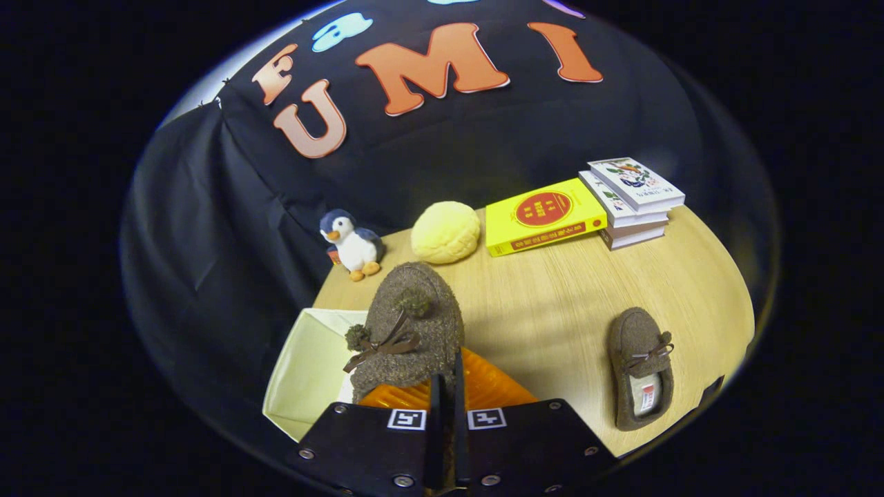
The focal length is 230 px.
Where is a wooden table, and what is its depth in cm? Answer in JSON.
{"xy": [552, 297], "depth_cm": 37.5}
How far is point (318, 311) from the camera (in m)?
0.321
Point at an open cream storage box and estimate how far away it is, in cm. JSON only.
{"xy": [306, 365], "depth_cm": 29.6}
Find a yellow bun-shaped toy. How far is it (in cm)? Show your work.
Location: (446, 231)
Endpoints: (410, 232), (481, 232)
Apparent size = 481 - 410 = 71 px
True size ≈ 16.0 cm
Distance = focal length · true size / apparent size = 230 · 16.0 / 71 = 51.8 cm
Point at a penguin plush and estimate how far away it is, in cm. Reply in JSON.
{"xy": [352, 244], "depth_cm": 58.9}
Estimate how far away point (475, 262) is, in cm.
50.9
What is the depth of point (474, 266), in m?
0.503
